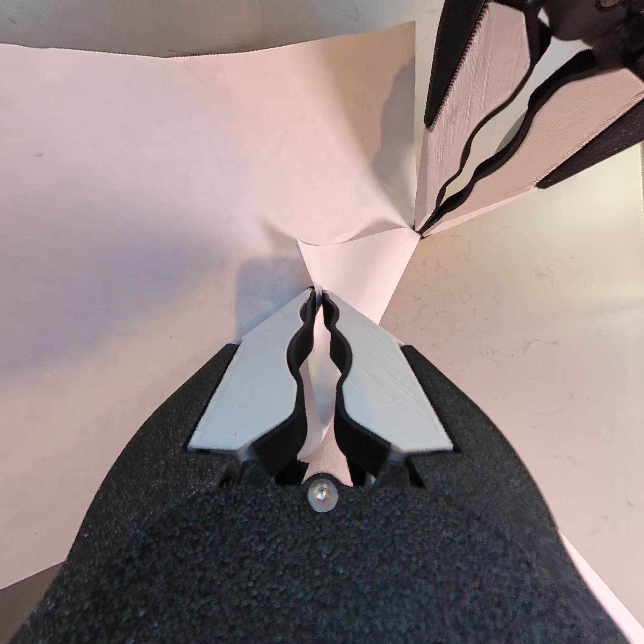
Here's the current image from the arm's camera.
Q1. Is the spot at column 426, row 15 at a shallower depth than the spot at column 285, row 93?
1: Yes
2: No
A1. 2

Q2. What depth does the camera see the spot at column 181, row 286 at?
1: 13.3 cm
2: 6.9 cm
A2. 1

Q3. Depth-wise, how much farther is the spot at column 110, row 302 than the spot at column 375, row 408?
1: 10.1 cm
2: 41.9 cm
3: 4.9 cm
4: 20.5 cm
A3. 3

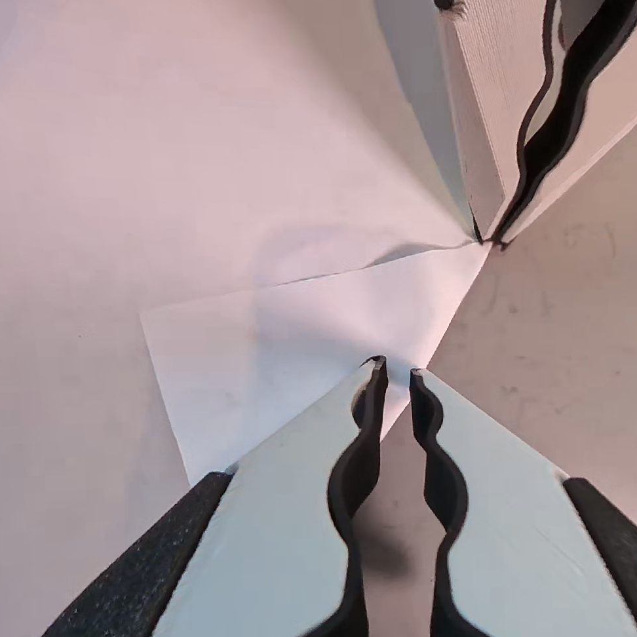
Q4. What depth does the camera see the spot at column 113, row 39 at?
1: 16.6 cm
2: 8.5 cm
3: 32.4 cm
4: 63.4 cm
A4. 1

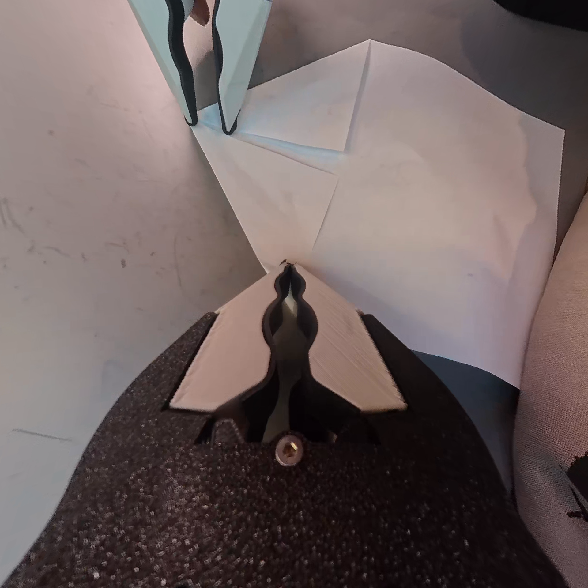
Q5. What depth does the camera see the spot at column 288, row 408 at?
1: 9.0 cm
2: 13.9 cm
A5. 2

